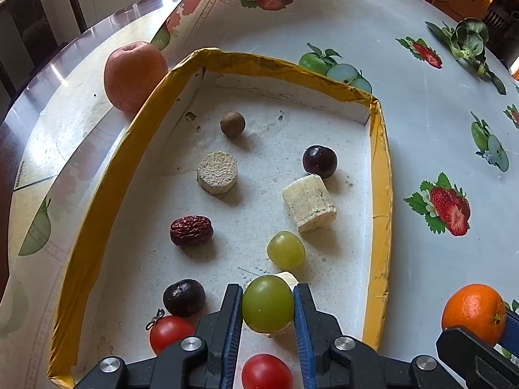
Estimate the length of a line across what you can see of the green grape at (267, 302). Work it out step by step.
Real span ≈ 2.5 cm
Opposite edges: (267, 275), (267, 333)
Span in pixels = 333 − 275 = 58 px
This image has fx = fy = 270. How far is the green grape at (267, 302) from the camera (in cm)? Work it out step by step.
Distance = focal length × real span / span in pixels = 270 × 2.5 / 58 = 11.6 cm
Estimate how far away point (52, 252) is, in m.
0.16
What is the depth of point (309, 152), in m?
0.21
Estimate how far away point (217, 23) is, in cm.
27.8
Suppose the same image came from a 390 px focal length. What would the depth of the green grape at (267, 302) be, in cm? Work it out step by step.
Distance = focal length × real span / span in pixels = 390 × 2.5 / 58 = 16.8 cm
